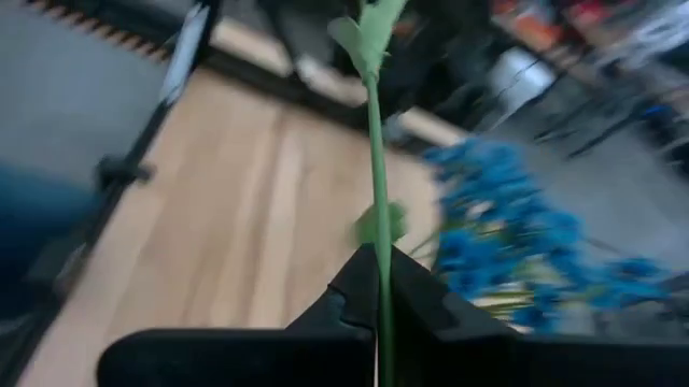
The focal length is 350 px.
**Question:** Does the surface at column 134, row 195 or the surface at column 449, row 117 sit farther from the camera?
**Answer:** My answer is the surface at column 449, row 117.

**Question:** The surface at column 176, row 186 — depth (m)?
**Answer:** Estimated at 0.473 meters.

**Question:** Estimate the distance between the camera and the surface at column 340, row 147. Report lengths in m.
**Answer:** Its depth is about 0.688 meters.

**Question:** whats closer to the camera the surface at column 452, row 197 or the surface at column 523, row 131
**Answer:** That would be the surface at column 452, row 197.

